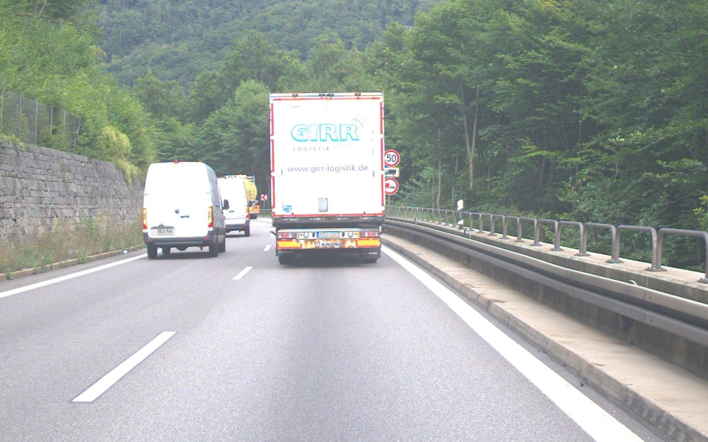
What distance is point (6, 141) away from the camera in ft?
117

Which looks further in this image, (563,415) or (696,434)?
(563,415)

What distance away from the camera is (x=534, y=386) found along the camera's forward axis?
12.0m

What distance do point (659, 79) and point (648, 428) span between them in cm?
2772

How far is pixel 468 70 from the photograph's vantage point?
64.1m

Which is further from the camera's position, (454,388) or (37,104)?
(37,104)

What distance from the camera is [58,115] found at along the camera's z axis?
151 ft

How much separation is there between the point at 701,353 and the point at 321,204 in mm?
20939

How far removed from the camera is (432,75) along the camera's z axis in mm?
66497

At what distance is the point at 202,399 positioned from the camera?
443 inches

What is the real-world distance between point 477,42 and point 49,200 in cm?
2916

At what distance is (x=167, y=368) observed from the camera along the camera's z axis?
43.8 feet

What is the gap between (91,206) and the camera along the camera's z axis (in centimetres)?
4665

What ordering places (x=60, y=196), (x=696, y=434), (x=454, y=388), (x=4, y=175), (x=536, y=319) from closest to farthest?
(x=696, y=434) < (x=454, y=388) < (x=536, y=319) < (x=4, y=175) < (x=60, y=196)

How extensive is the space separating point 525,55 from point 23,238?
82.2ft

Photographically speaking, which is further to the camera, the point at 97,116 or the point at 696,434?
the point at 97,116

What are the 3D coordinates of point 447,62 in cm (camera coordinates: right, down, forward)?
(424, -709, 6700)

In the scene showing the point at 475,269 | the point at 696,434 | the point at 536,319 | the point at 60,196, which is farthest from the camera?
the point at 60,196

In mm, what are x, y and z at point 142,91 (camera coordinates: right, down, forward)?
(-10378, -6303, 72647)

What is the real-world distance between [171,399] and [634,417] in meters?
3.49

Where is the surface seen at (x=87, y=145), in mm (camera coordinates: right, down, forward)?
(-9371, -2643, 51976)

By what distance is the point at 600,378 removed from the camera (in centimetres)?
1210

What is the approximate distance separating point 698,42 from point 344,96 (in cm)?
894
